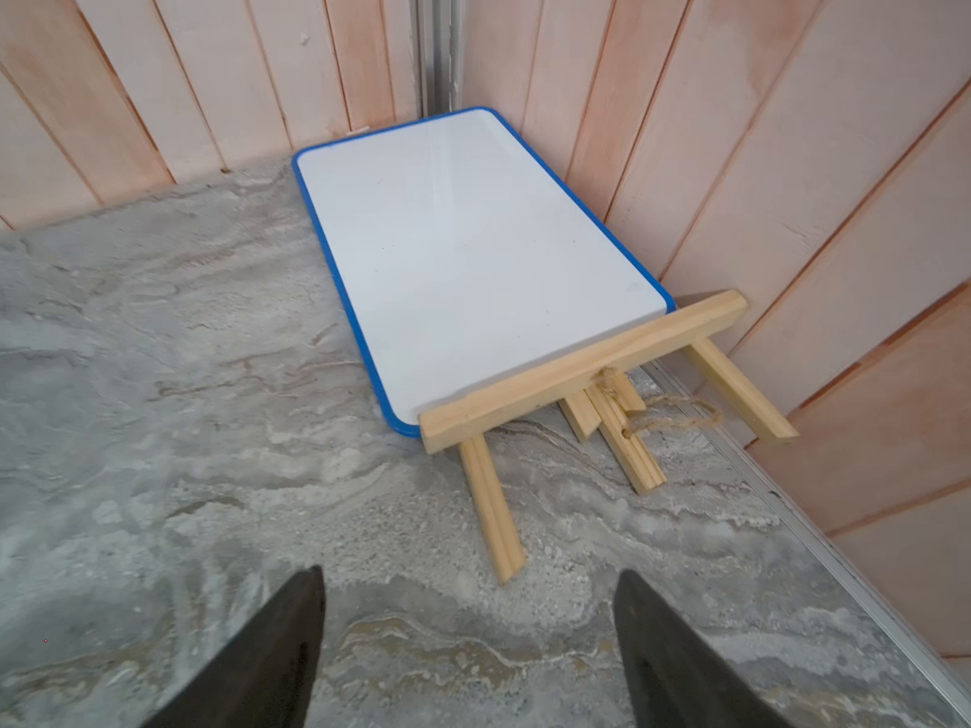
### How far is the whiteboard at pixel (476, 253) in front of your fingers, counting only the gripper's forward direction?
26.0 centimeters from the fingertips.

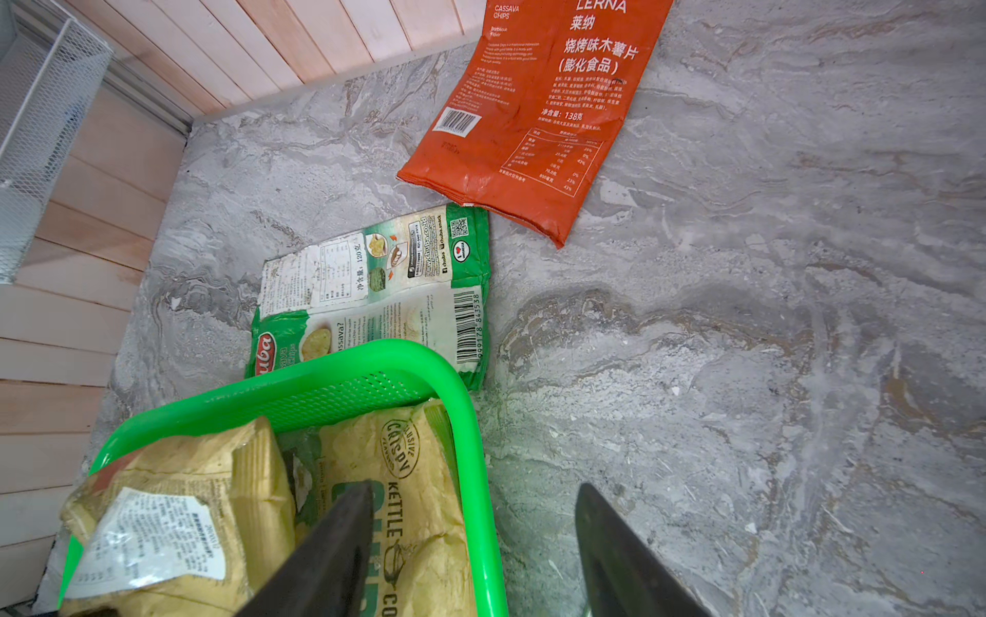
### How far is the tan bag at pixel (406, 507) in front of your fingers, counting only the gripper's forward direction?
10.5 centimeters from the fingertips.

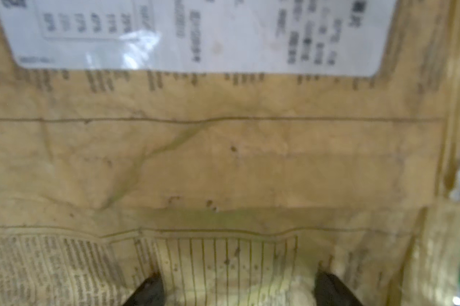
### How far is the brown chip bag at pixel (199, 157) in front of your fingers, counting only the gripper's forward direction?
0.7 centimeters from the fingertips.

